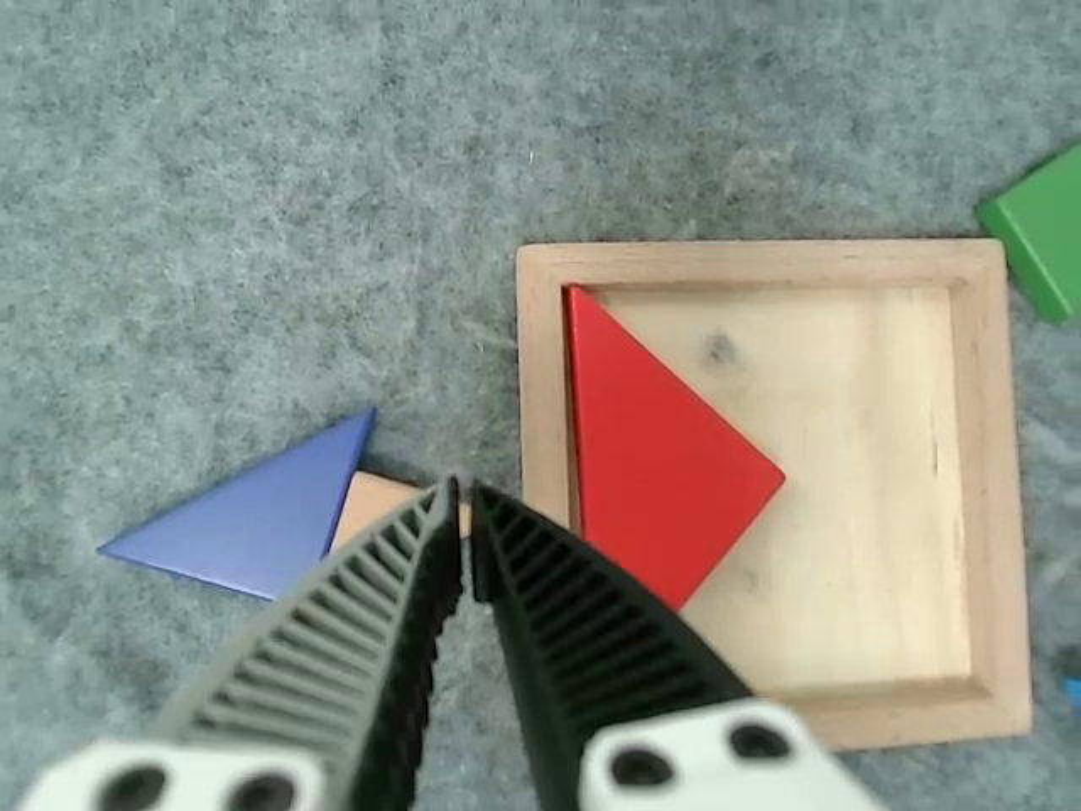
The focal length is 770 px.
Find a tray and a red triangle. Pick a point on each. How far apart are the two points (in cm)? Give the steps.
Tray: at (541, 423), depth ~ 16.0 cm
Red triangle: at (652, 450), depth ~ 15.9 cm
Gap in the image plane ~ 2.4 cm
Depth gap = 16.0 - 15.9 = 0.1 cm
Total distance = sqrt(gap in the image plane**2 + depth gap**2) = sqrt(2.4**2 + 0.1**2) = 2.4 cm
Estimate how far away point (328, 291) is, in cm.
16.3
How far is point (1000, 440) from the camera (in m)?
0.164
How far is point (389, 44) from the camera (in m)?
0.164
